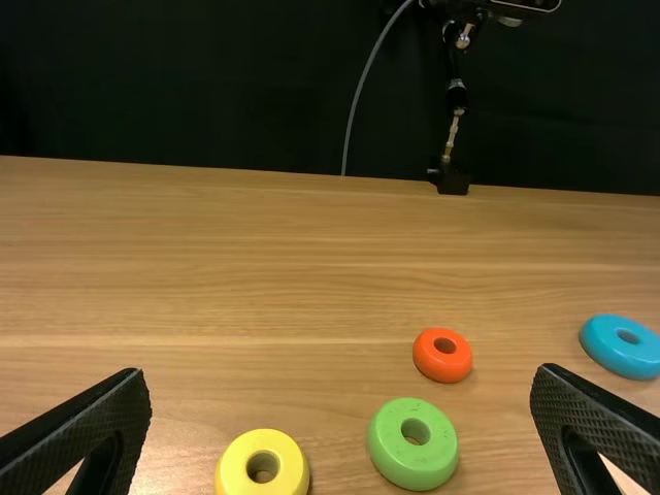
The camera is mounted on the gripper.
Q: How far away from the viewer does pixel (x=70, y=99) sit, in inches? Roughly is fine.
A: 23 inches.
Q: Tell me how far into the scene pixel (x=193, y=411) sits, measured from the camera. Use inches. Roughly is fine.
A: 10 inches.
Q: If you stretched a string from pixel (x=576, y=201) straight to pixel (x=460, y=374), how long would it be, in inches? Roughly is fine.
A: 20 inches.
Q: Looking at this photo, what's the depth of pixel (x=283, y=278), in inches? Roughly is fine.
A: 15 inches.
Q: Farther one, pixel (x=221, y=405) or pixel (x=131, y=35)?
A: Pixel (x=131, y=35).
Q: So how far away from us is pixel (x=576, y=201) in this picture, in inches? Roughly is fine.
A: 25 inches.
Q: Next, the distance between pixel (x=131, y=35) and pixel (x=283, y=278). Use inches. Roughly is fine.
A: 17 inches.
